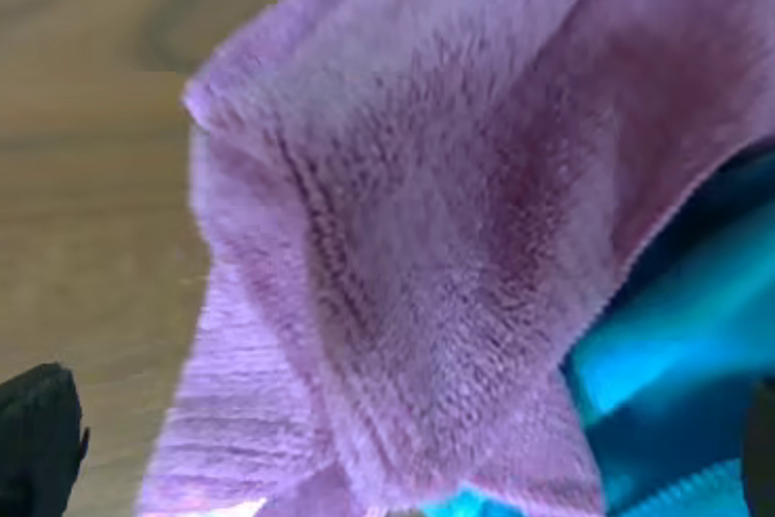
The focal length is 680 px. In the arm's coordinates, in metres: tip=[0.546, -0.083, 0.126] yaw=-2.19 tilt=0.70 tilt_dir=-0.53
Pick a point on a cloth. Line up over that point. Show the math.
Cloth: pixel (629, 5)
Spot straight below the gripper: (424, 406)
Offset right in the image: about 0.056 m
Offset up in the image: about 0.105 m
Image right, in the arm's axes = (cos(yaw), sin(yaw)) = (cos(-2.19), sin(-2.19)) = (-0.580, -0.814)
Image up, in the arm's axes = (-sin(yaw), cos(yaw)) = (0.814, -0.580)
Move = offset right * image right + offset up * image up = 0.056 * (-0.580, -0.814) + 0.105 * (0.814, -0.580) = (0.053, -0.106) m
Target = tip + move = (0.546, -0.083) + (0.053, -0.106) = (0.599, -0.189) m
Distance to move = sqrt(0.053^2 + (-0.106)^2) = 0.119 m
Lined up before moving (within 0.02 m)? 0.119 >= 0.02, so no
